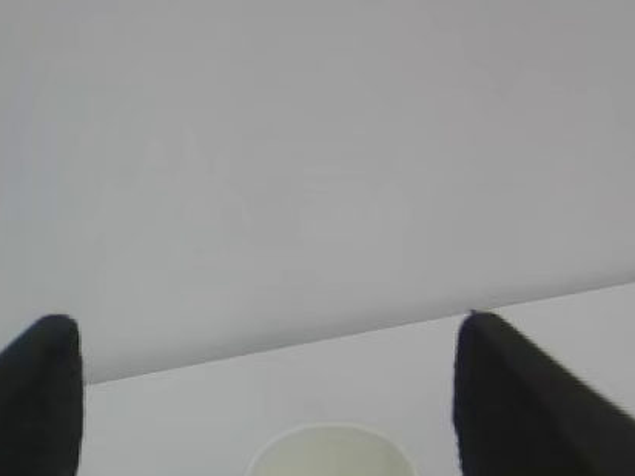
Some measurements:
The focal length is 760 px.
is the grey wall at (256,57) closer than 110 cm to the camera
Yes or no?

yes

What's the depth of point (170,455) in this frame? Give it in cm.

45.5 cm

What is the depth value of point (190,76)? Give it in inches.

17.7 in

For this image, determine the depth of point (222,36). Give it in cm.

44.2 cm

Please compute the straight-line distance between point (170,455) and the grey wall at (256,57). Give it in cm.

24.3 cm

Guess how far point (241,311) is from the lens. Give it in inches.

22.2 in

